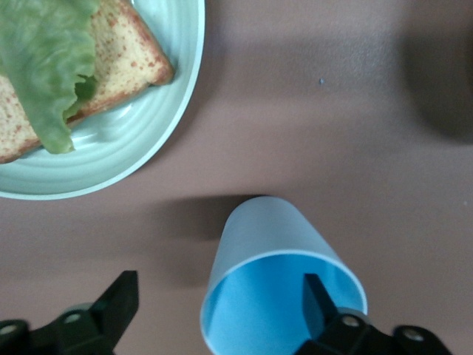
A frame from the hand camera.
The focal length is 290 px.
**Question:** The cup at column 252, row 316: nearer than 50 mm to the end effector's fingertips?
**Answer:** yes

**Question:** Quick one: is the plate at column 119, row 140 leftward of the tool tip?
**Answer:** yes

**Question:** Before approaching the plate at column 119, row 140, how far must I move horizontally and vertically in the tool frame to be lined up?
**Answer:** 0.064 m to the left / 0.086 m up

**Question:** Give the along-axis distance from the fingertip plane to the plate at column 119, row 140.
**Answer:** 0.020 m

